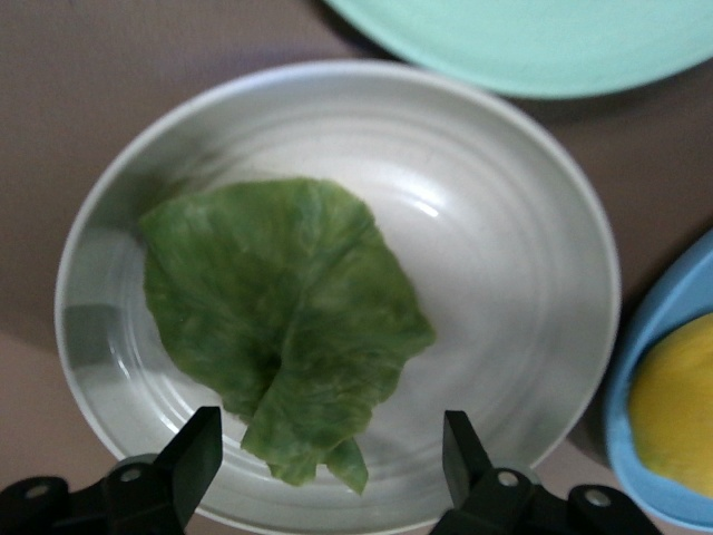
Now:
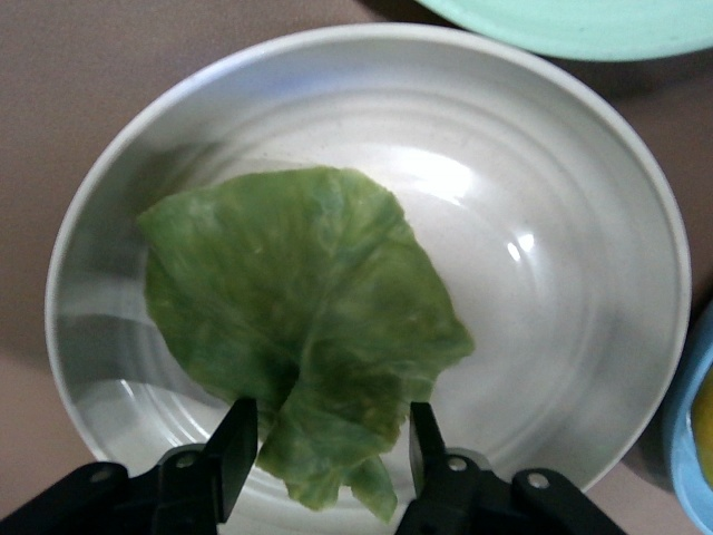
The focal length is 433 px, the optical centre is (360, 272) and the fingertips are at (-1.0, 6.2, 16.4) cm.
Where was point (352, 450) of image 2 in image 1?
[330, 432]
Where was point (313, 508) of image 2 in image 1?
[293, 484]
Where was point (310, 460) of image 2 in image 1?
[291, 444]
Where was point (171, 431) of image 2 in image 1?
[162, 412]
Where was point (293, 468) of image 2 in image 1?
[275, 450]
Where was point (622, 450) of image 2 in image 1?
[565, 428]
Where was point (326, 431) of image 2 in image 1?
[305, 415]
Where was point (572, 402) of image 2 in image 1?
[524, 388]
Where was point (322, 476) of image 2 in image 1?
[302, 457]
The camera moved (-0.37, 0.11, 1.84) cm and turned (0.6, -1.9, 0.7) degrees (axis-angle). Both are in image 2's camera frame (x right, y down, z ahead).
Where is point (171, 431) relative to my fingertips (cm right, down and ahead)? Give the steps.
In image 1: (162, 412)
Lens distortion: small
With the camera's turn undone = (162, 412) rotated by (-0.6, 1.9, -0.7) degrees = (180, 417)
Shift in y = 417 - 431 = -14 px
Pixels from centre = 417 - 272 = 145 px
Depth = (focal length × move down - pixels from centre × move ahead) / shift = (433 × 0.11 - 145 × 1.84) / (-14) = (47.63 - 266.8) / (-14) = -219.17 / (-14) = 15.7 cm
Right of the camera = (x - centre x) × depth / focal length = (171 - 360) × 15.7 / 433 = -6.9 cm
Down from the camera = (y - centre y) × depth / focal length = (431 - 272) × 15.7 / 433 = 5.8 cm
From the fingertips = (right, down, depth) - fingertips = (-6.9, 5.8, 15.7) - (-1.0, 6.2, 16.4) = (-5.9, -0.4, -0.7) cm
Between the fingers? no
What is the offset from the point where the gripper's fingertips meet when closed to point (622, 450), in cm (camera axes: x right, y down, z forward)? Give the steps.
In image 1: (565, 428)
Lens distortion: small
With the camera's turn undone = (565, 428) rotated by (-0.6, 1.9, -0.7) degrees = (586, 433)
Shift in x = 586 - 622 = -36 px
Pixels from centre = 586 - 360 = 226 px
Depth = (focal length × move right - pixels from centre × move ahead) / shift = (433 × (-0.37) - 226 × 1.84) / (-36) = (-160.21 - 415.84) / (-36) = -576.05 / (-36) = 16.0 cm
Right of the camera ≈ 9.8 cm
Down from the camera ≈ 6.7 cm
From the fingertips = (right, down, depth) - fingertips = (9.8, 6.7, 16.0) - (-1.0, 6.2, 16.4) = (10.8, 0.5, -0.4) cm
Between the fingers? no
